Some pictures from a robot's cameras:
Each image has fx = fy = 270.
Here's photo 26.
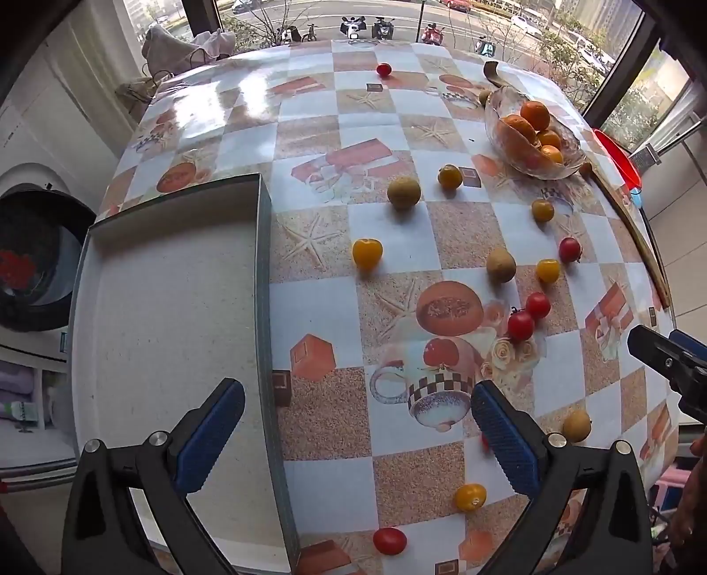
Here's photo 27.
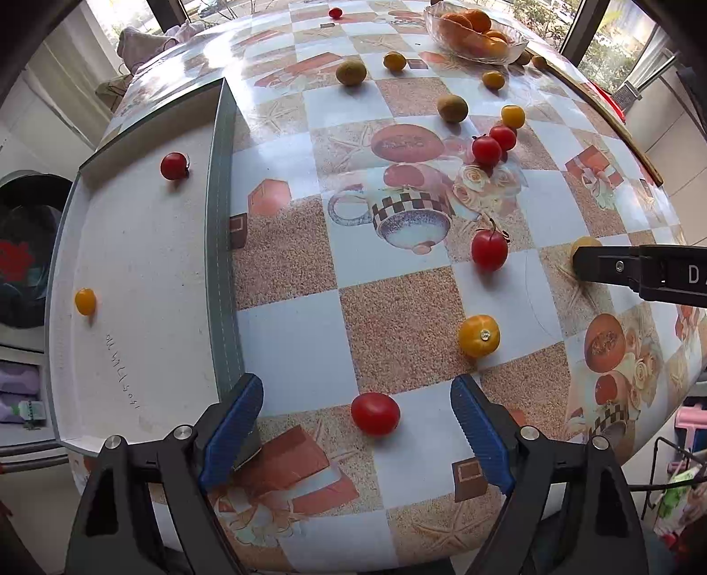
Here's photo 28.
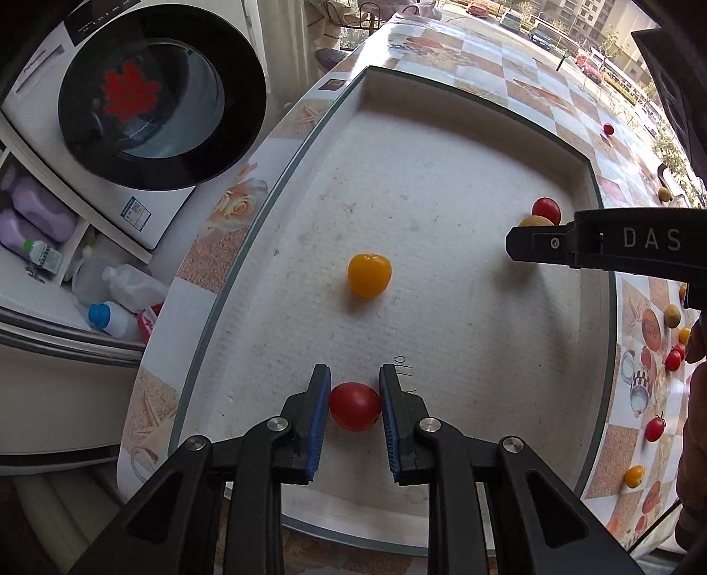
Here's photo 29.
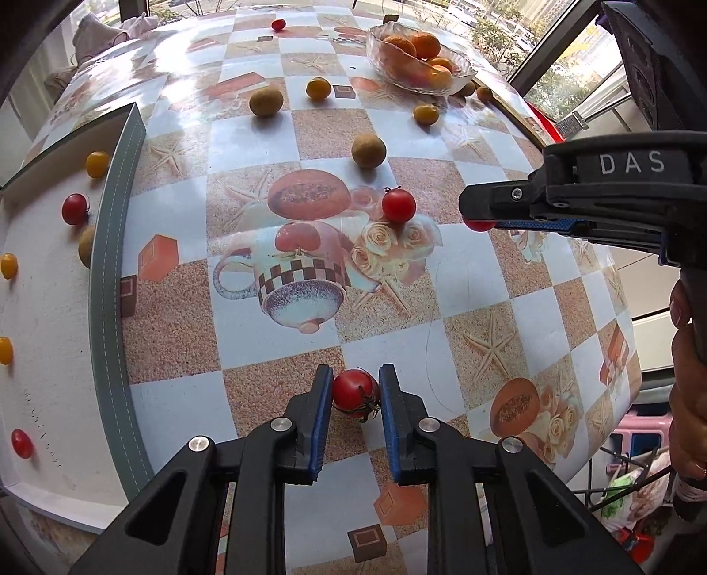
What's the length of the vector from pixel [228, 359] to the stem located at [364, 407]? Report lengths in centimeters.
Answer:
7.5 cm
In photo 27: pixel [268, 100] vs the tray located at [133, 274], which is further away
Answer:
Pixel [268, 100] is the farther one.
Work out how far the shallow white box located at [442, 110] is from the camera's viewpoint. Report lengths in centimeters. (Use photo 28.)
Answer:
17.8 cm.
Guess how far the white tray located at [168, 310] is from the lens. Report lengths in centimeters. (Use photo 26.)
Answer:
It's about 18.3 cm away.
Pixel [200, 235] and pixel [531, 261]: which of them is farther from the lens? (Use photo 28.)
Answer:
Looks like pixel [200, 235].
